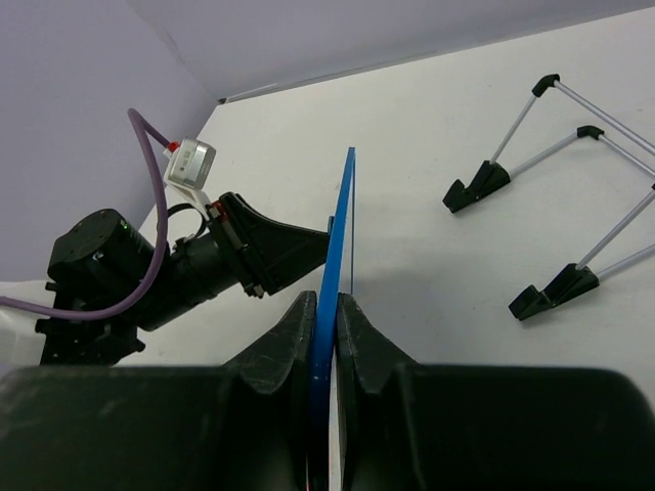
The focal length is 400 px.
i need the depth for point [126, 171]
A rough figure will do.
That's 0.86 m.
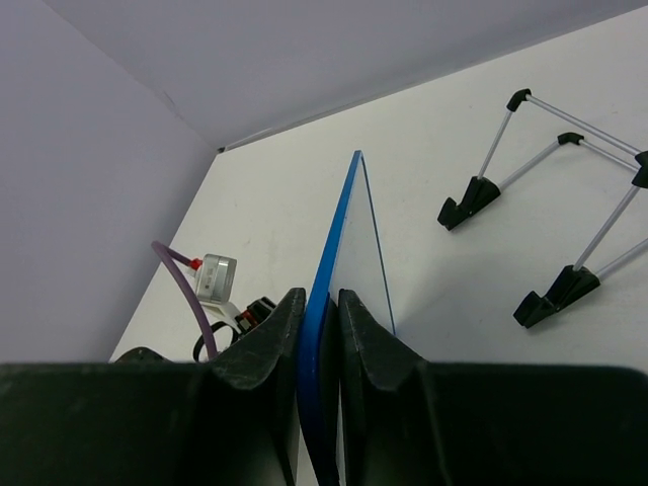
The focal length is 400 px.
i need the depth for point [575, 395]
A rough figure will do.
That's 0.03 m.
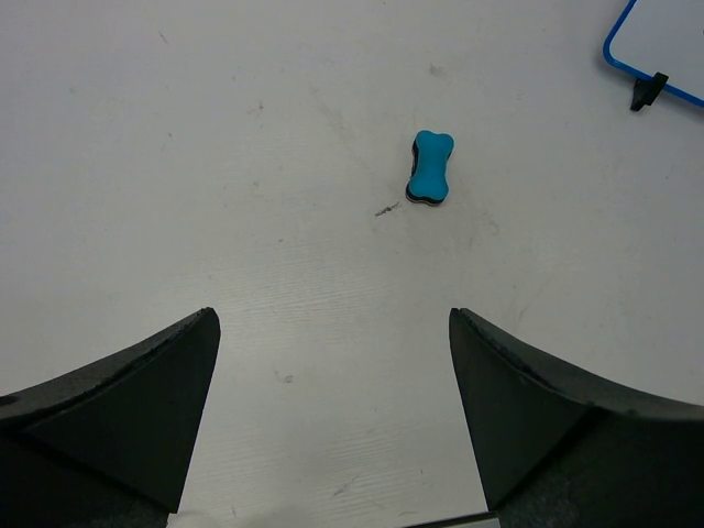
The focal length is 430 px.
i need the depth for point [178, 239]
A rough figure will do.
That's 0.41 m.
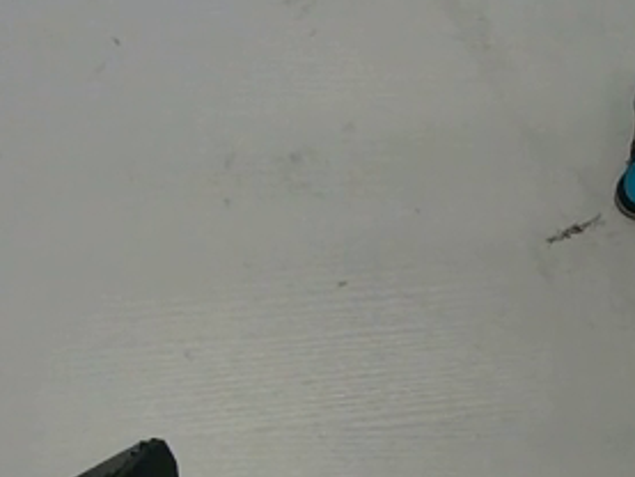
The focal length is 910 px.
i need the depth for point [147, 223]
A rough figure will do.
That's 0.42 m.
